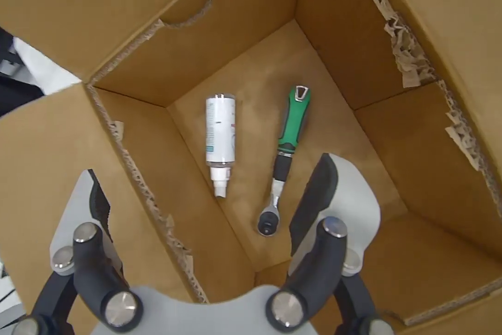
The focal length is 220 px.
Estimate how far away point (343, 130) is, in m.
0.289
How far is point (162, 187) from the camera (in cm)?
22.9
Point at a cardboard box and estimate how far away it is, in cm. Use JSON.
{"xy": [165, 7], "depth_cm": 18.7}
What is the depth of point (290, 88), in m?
0.302
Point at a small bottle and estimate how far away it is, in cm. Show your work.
Position in the image: (220, 107)
Endpoints: (219, 196), (220, 93)
Apparent size = √((220 - 219)² + (196 - 93)²) = 103 px
Actual size ≈ 14.2 cm
Depth = focal length · actual size / apparent size = 220 · 14.2 / 103 = 30.3 cm
